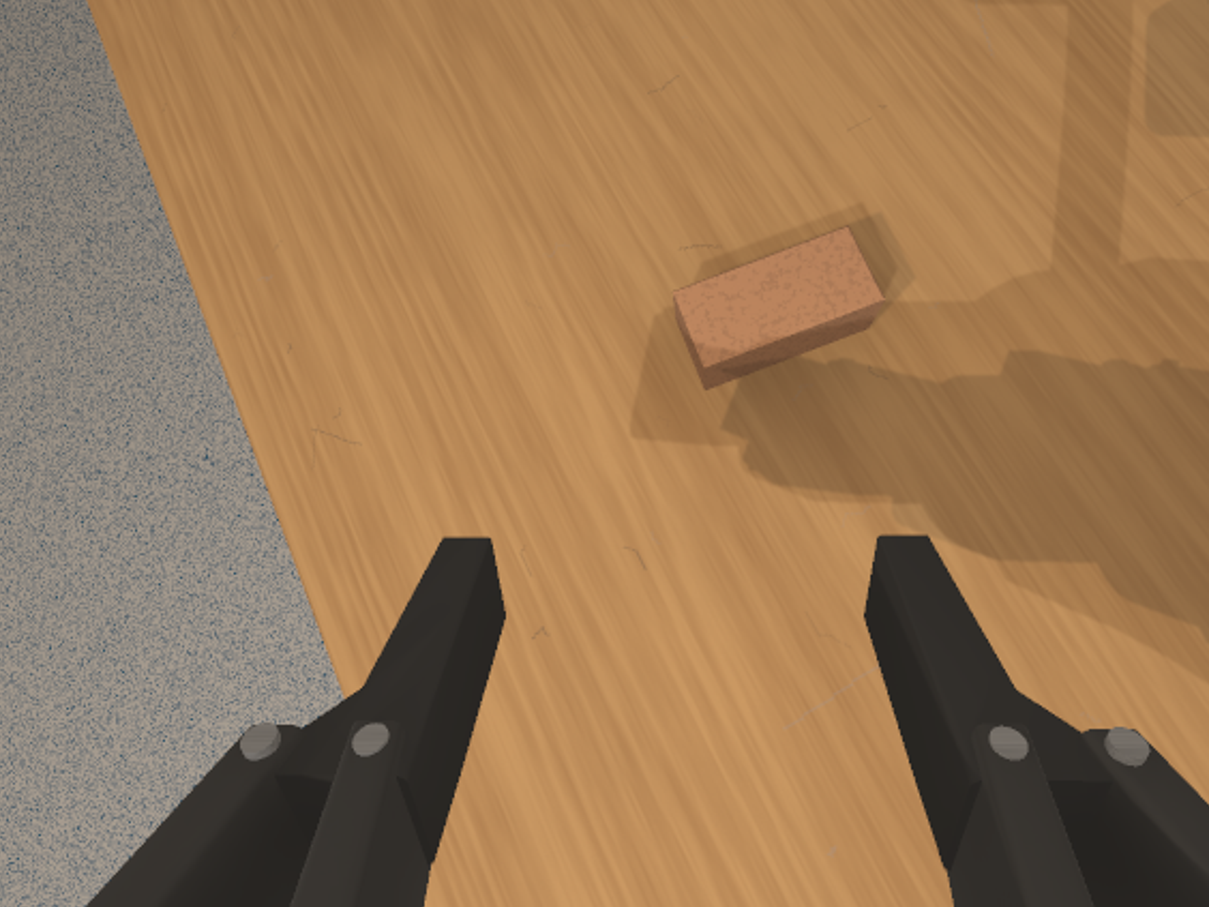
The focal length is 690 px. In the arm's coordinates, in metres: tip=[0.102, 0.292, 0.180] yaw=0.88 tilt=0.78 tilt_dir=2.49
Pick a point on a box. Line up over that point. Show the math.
Box: pixel (777, 307)
Spot straight below the gripper: (694, 588)
Gap right in the picture ≈ 0.029 m
Gap up in the picture ≈ 0.085 m
Picture right, in the arm's axes = (cos(yaw), sin(yaw)) = (cos(0.88), sin(0.88)) = (0.637, 0.771)
Picture up, in the arm's axes = (-sin(yaw), cos(yaw)) = (-0.771, 0.637)
Move = gap right × picture right + gap up × picture up = 0.029 × (0.637, 0.771) + 0.085 × (-0.771, 0.637) = (-0.047, 0.077) m
New position = tip + move = (0.102, 0.292) + (-0.047, 0.077) = (0.055, 0.369) m
Distance to move = √((-0.047)² + 0.077²) = 0.090 m
Lined up already (within 0.02 m)? 0.090 ≥ 0.02, so no
